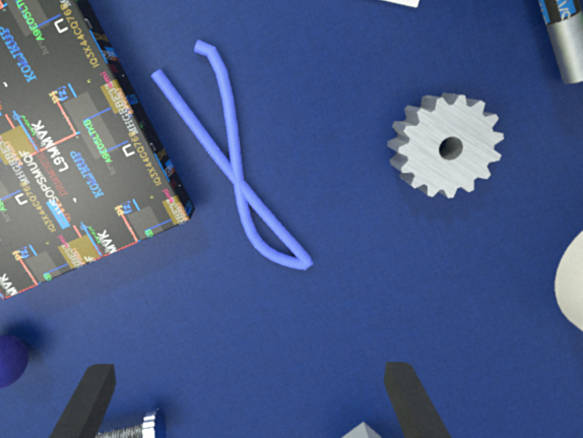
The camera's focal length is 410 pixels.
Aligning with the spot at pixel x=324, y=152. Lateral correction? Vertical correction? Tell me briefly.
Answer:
4.1 cm right and 1.6 cm up should do it.
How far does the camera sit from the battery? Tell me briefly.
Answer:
The battery sits about 19.4 cm away.
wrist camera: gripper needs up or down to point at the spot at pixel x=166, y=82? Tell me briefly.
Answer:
Up.
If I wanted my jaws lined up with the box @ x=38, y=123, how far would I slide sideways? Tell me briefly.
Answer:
10.4 cm left.
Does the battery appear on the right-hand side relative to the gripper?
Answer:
Yes
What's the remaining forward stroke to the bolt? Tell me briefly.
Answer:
Estimated 12.2 cm.
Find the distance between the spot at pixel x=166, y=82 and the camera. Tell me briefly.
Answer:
Depth: 20.8 cm.
